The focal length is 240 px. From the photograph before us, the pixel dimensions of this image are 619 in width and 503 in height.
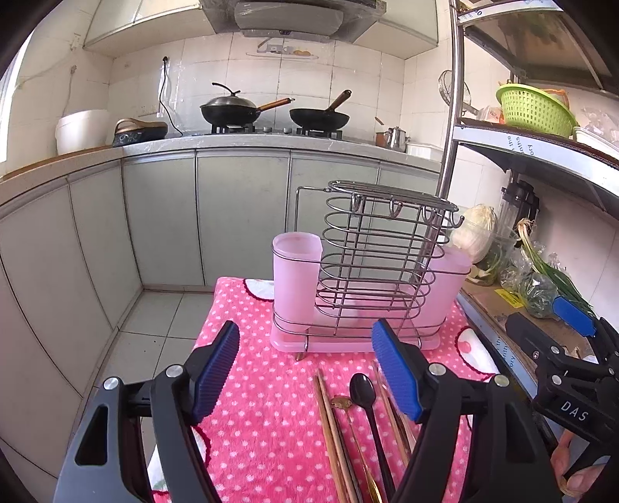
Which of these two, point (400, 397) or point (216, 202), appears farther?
point (216, 202)

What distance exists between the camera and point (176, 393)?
0.061 m

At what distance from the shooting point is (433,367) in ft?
0.239

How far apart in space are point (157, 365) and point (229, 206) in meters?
0.718

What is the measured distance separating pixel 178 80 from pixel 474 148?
160.9 cm

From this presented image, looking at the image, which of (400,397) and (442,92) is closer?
(400,397)

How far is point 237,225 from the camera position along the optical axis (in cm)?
100.0

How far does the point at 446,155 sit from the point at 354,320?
1.681 ft

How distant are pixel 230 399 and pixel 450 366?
13.13 inches

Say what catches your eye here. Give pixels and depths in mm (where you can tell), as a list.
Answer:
- wire rack (377, 267)
- black spoon (365, 399): 261 mm
- pink dotted cloth (267, 418): 235 mm

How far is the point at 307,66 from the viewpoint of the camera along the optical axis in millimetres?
1115

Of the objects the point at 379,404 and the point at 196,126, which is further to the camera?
the point at 196,126

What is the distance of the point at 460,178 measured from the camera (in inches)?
35.50

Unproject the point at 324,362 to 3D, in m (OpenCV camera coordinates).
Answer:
(0.024, 0.144, 0.321)

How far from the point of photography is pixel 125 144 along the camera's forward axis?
0.719 metres

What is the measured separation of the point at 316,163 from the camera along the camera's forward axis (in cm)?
92.1

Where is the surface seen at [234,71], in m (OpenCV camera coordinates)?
(-0.448, -1.173, 1.061)

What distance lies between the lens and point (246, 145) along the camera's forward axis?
833 mm
